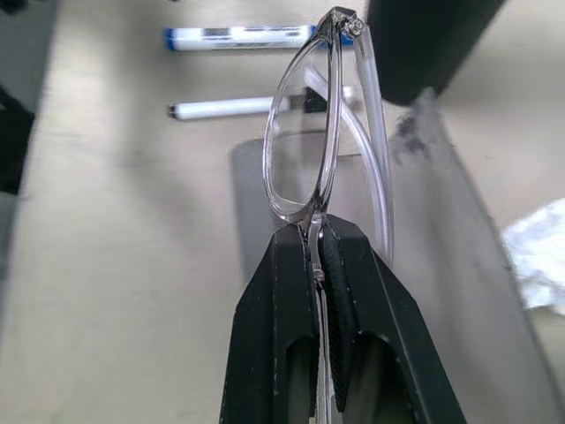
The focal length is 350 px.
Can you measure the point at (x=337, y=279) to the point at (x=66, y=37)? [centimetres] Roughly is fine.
28 cm
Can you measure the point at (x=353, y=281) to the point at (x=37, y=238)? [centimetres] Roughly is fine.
19 cm
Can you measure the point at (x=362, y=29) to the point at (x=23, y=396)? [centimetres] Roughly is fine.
20 cm
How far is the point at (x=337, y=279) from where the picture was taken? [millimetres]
70 mm
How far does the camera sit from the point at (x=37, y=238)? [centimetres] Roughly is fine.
18 cm
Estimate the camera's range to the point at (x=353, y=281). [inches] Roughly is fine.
3 in
